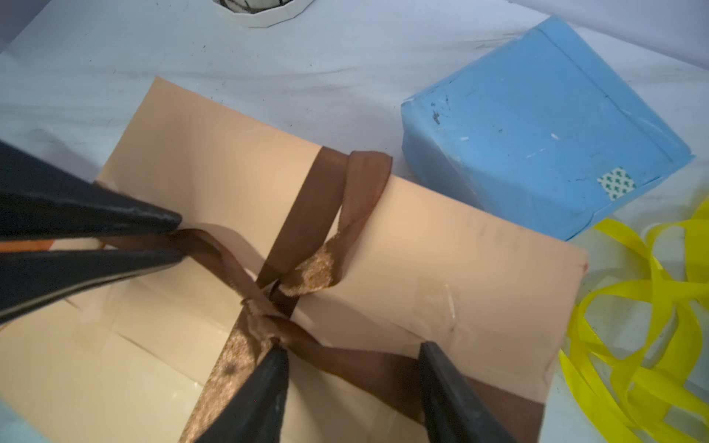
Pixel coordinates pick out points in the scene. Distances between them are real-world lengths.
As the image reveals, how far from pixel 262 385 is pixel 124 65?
451 mm

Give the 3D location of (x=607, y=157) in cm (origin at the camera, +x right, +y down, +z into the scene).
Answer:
(16.7, -3.6, 16.1)

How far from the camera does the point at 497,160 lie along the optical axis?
0.552 ft

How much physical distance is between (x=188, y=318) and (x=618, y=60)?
43.2 cm

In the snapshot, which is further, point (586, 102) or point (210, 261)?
point (586, 102)

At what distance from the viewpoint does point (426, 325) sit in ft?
0.321

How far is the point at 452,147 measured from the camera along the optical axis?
0.175 meters

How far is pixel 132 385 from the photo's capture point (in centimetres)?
10.4

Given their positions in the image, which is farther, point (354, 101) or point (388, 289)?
point (354, 101)

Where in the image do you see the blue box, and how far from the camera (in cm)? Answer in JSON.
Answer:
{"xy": [537, 126], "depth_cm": 17.0}

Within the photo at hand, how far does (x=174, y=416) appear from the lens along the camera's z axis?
10.1 centimetres

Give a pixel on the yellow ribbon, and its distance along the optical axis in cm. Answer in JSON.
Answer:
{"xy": [644, 286], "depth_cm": 19.7}

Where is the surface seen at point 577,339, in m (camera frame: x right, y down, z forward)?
(0.183, 0.093, 0.200)

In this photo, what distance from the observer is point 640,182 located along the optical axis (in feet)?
0.509

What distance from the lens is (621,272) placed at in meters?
0.215

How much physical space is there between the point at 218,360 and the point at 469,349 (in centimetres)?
10.1

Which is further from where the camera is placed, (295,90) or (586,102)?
(295,90)

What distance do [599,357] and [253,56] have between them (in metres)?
0.450

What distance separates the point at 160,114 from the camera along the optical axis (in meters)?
0.133
